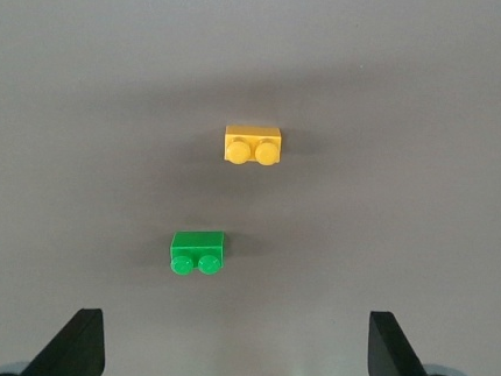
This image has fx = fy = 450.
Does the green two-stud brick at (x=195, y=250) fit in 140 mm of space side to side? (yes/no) Yes.
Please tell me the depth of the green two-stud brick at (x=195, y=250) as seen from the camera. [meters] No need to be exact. 0.55
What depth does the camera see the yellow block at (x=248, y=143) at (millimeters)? 500
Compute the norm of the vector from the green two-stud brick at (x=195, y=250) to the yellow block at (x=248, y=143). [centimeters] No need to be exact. 15
